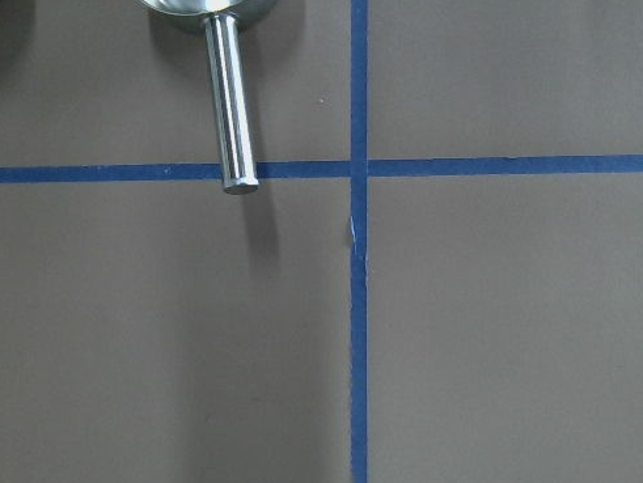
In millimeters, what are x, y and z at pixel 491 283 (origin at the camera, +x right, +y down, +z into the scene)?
(100, 25, 349)

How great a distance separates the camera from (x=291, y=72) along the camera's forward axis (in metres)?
0.370

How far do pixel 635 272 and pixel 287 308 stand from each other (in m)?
0.204

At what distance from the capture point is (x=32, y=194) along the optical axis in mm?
390

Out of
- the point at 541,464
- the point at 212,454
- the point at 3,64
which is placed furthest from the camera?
the point at 3,64

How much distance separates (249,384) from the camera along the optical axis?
367mm

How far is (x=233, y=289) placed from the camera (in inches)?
14.57

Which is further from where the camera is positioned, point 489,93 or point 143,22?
point 143,22

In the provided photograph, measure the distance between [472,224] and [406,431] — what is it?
12.8cm

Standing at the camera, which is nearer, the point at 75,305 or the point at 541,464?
the point at 541,464

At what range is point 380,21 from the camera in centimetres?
36.4

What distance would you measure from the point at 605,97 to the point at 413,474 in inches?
9.73

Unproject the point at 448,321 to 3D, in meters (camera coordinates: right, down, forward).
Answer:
(0.075, 0.047, 0.352)

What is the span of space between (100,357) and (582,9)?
356 mm

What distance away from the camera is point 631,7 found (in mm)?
344

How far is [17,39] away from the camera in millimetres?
394

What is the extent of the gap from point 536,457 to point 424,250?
5.36 inches

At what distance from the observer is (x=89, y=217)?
0.384m

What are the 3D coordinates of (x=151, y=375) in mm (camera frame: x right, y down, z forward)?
(-104, 82, 375)

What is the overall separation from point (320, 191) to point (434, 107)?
0.275ft

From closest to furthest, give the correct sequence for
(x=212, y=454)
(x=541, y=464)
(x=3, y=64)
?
1. (x=541, y=464)
2. (x=212, y=454)
3. (x=3, y=64)

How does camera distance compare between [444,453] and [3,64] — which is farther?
[3,64]

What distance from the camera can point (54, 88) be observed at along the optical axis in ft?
1.280
